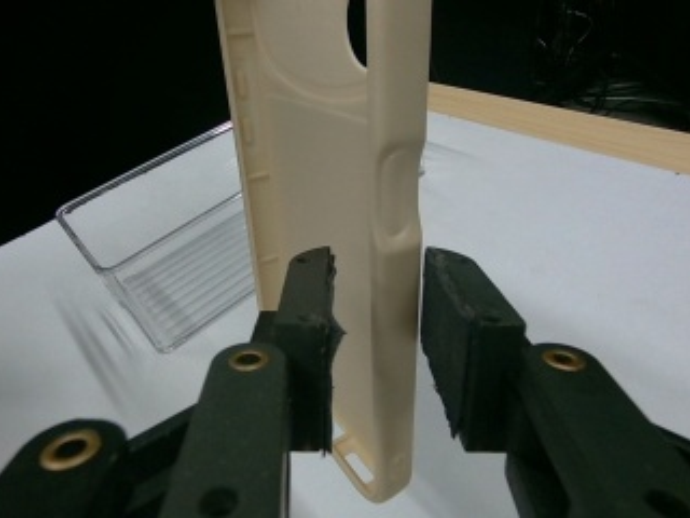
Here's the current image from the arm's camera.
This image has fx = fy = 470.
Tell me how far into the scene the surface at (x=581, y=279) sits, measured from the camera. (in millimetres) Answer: 277 millimetres
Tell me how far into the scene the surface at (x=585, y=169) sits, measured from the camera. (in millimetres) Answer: 357 millimetres
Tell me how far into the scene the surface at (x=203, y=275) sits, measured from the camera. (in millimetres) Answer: 337 millimetres
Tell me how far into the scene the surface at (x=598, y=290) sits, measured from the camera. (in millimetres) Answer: 268 millimetres
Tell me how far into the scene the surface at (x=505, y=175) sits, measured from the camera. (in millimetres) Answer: 369 millimetres
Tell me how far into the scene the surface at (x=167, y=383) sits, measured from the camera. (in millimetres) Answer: 271 millimetres
